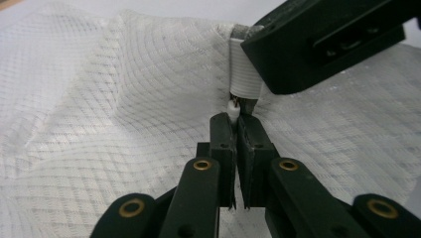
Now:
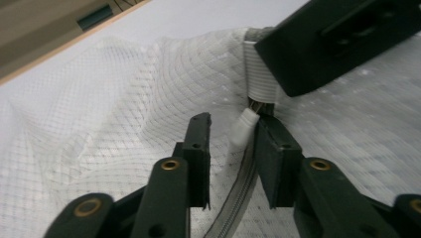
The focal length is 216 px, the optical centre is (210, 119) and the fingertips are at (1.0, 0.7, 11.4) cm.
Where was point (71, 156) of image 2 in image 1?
[17, 143]
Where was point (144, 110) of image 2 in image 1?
[108, 92]
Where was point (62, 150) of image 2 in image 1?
[2, 137]
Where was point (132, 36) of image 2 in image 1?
[87, 3]
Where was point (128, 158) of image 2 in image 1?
[90, 145]
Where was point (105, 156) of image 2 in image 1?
[62, 143]
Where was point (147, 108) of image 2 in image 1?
[112, 90]
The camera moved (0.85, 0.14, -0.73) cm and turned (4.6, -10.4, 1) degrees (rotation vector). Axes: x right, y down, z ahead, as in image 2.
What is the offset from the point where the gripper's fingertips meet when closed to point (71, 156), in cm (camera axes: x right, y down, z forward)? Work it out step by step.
In image 1: (17, 143)
Lens distortion: small
Without the rotation = (17, 143) rotated by (-4.6, 10.4, -1) degrees = (77, 159)
Disparity in x = 77 - 71 = 6 px, too small to triangulate
Depth ≈ 16.9 cm
Right of the camera = (x - centre x) × depth / focal length = (71 - 210) × 16.9 / 216 = -10.9 cm
Down from the camera = (y - centre y) × depth / focal length = (156 - 119) × 16.9 / 216 = 2.9 cm
Offset = (right, down, depth) - fingertips = (-10.9, 2.9, 16.9) - (1.0, 0.7, 11.4) = (-11.9, 2.2, 5.5) cm
Between the fingers? no
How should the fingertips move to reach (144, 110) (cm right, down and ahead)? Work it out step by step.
In image 1: (108, 92)
Lens distortion: small
Without the rotation = (108, 92) rotated by (-4.6, 10.4, -1) degrees = (153, 112)
Disparity in x = 153 - 144 = 9 px, too small to triangulate
Depth ≈ 18.3 cm
Right of the camera = (x - centre x) × depth / focal length = (144 - 210) × 18.3 / 216 = -5.6 cm
Down from the camera = (y - centre y) × depth / focal length = (110 - 119) × 18.3 / 216 = -0.8 cm
Offset = (right, down, depth) - fingertips = (-5.6, -0.8, 18.3) - (1.0, 0.7, 11.4) = (-6.6, -1.5, 6.9) cm
Between the fingers? no
